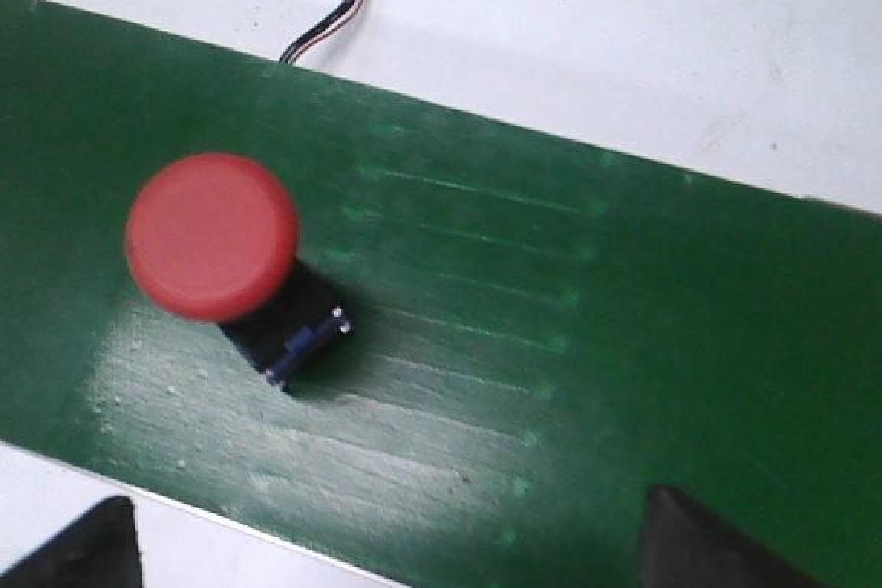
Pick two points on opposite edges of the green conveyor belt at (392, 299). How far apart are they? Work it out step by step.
Actual span ~ 14.4 cm
Edge pixels: (328, 552), (442, 108)
Span in pixels = sqrt((442 - 328)**2 + (552 - 108)**2) = 458 px
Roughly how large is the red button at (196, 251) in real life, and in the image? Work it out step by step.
Actual span ~ 3.7 cm
Edge pixels: (151, 298), (272, 176)
Span in pixels = sqrt((272 - 151)**2 + (298 - 176)**2) = 172 px
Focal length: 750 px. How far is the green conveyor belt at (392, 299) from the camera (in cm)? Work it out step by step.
Distance = focal length * actual span / span in pixels = 750 * 14.4 / 458 = 23.6 cm
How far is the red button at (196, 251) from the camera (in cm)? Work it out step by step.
Distance = focal length * actual span / span in pixels = 750 * 3.7 / 172 = 16.1 cm
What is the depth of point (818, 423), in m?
0.22
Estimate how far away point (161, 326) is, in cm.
23.6
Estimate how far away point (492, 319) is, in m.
0.23
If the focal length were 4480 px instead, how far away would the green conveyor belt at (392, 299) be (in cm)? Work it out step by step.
Distance = focal length * actual span / span in pixels = 4480 * 14.4 / 458 = 140.9 cm
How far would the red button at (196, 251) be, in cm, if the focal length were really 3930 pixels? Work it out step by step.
Distance = focal length * actual span / span in pixels = 3930 * 3.7 / 172 = 84.5 cm
